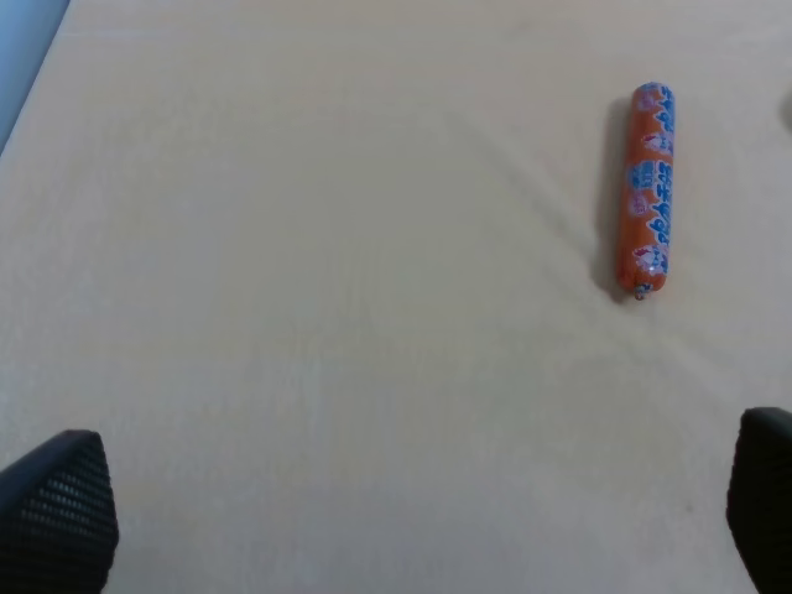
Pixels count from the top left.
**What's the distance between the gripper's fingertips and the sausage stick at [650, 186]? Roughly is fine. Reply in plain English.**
Looks like 0.36 meters.

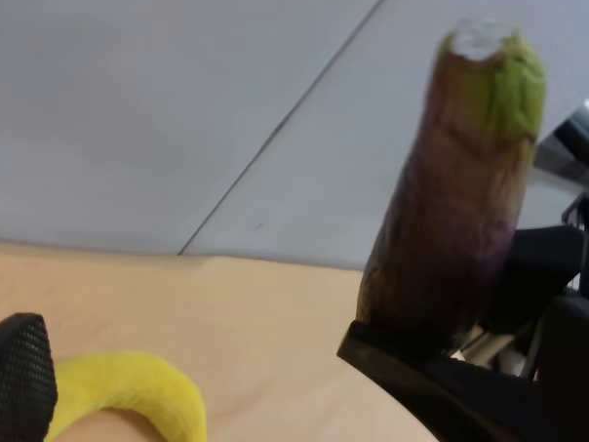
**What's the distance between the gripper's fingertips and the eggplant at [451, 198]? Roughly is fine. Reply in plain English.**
Looks like 0.07 meters.

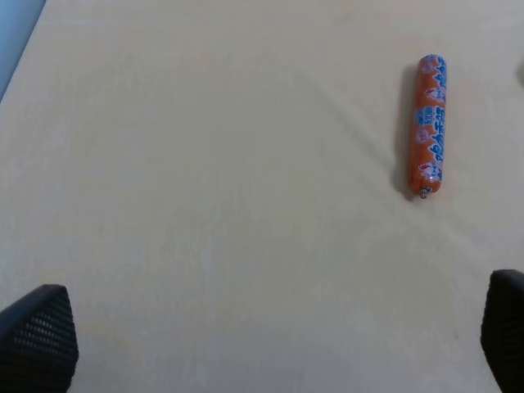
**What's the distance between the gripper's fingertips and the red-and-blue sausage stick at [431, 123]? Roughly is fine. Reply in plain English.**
Looks like 0.36 meters.

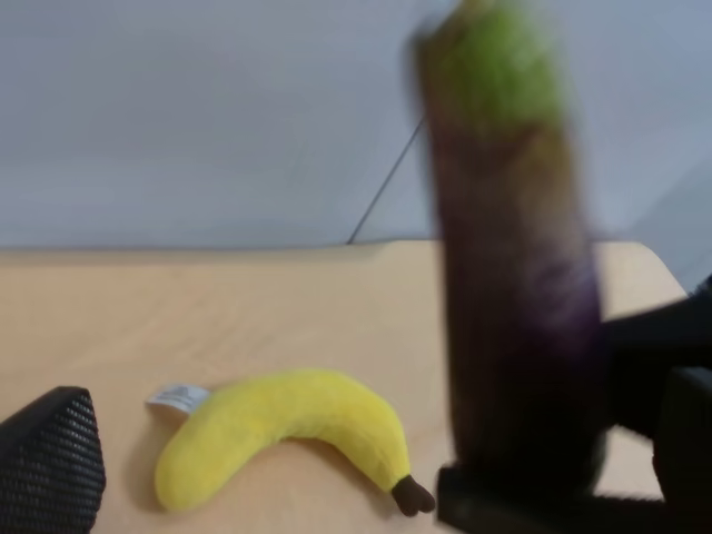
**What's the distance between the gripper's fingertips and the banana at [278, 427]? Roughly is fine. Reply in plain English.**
Looks like 0.31 meters.

